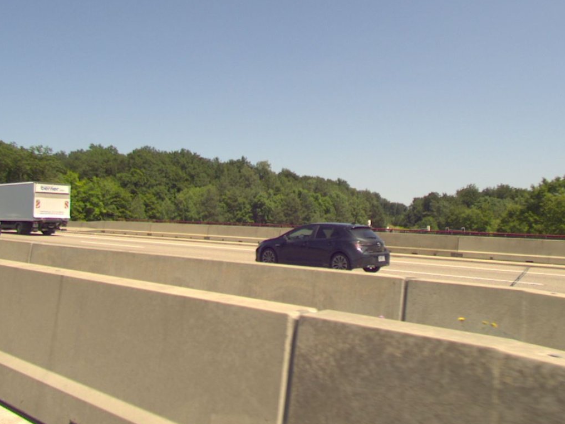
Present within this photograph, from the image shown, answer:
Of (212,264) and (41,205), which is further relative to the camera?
(41,205)

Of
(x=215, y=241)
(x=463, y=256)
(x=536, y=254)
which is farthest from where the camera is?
(x=215, y=241)

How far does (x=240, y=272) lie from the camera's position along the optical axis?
16.3 meters

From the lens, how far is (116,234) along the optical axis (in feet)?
133

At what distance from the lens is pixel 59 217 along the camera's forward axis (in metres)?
35.1

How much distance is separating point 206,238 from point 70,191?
9.42m

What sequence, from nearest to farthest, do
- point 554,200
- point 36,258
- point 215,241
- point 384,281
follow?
point 36,258 < point 384,281 < point 215,241 < point 554,200

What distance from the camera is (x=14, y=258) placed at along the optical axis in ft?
27.1

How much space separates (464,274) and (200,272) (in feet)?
23.2

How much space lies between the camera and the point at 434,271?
1350 cm

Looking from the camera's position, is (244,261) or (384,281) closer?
(384,281)

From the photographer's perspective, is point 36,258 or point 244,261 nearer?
point 36,258

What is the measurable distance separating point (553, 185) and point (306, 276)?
54180mm

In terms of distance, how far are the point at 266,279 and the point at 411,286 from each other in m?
3.64

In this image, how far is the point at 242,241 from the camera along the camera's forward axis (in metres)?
32.6

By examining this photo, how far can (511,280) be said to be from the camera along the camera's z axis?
16318 mm

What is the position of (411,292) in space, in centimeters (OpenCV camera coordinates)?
(288, 175, 1251)

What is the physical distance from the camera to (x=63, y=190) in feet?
116

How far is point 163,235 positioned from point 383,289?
26594 mm

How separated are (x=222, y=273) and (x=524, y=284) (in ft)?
26.9

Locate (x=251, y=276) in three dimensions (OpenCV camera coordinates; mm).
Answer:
(-821, 1664, 14791)

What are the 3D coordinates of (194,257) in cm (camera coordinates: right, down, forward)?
(-333, 168, 2106)

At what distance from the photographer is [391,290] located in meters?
13.0
